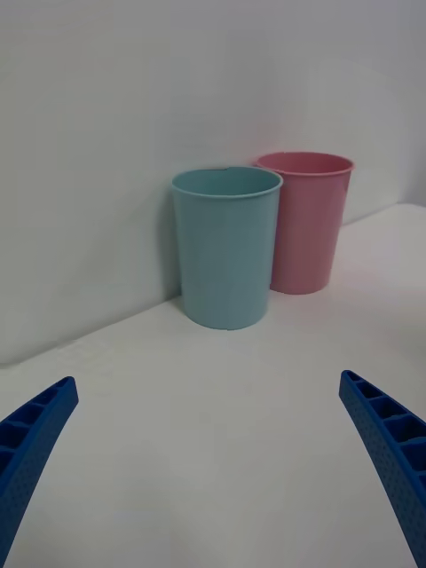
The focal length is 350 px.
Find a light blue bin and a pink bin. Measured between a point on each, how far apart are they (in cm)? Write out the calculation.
Light blue bin: at (225, 248), depth ≈ 48.8 cm
Pink bin: at (309, 221), depth ≈ 56.8 cm
Difference across the image ≈ 14.9 cm
Depth difference = 56.8 − 48.8 = 8.0 cm
Straight-line distance = √(difference across the image² + depth difference²) = √(14.9² + 8.0²) = 16.9 cm
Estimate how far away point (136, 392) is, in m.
0.465
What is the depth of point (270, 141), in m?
0.635
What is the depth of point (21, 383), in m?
0.481
